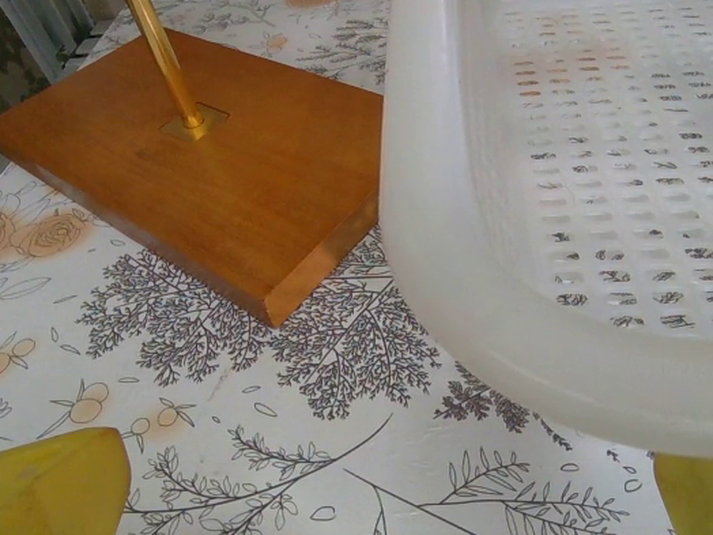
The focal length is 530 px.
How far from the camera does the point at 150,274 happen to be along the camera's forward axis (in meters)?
0.222

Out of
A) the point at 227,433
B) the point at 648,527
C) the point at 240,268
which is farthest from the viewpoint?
the point at 240,268

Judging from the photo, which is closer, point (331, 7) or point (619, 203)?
point (619, 203)

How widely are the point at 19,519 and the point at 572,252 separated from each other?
0.574 ft

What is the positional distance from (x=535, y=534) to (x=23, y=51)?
0.470 m

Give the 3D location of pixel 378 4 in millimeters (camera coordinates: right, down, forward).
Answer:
(15, -176, 350)

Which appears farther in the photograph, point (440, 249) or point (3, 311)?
point (3, 311)

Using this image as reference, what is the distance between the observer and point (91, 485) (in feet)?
0.289

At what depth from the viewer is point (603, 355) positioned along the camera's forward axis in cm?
5.9

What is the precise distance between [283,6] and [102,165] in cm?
19.4

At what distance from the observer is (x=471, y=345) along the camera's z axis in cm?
6.6

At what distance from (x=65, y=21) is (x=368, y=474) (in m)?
0.430

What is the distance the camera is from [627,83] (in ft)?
0.823

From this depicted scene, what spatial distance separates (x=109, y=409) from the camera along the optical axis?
0.184 meters

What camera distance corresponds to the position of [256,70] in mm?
279

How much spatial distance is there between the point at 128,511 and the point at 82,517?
8.6 cm

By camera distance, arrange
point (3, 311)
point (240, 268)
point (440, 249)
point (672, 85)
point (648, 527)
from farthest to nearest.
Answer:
point (672, 85), point (3, 311), point (240, 268), point (648, 527), point (440, 249)

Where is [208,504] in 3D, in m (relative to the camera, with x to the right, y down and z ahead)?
(-0.044, 0.070, 0.159)

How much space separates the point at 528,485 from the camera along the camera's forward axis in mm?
149

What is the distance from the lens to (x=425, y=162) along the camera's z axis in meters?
0.086

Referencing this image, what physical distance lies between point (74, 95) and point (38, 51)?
182mm

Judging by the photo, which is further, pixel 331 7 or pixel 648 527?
pixel 331 7

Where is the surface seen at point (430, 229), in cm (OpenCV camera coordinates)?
(1.1, -0.6, 7.7)
